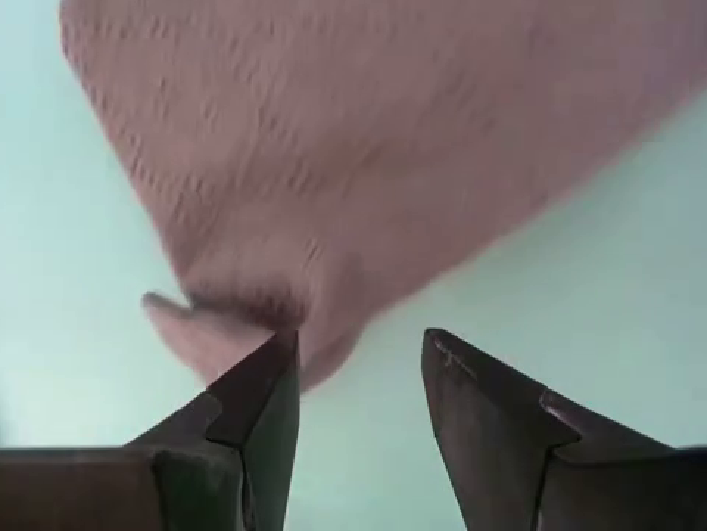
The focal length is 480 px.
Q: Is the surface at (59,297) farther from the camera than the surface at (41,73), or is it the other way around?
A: The surface at (59,297).
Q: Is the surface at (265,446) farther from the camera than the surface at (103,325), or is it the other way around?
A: The surface at (103,325).
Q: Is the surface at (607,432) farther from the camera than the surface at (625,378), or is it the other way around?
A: The surface at (625,378).
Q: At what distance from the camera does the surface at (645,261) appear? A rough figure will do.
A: 17 cm.
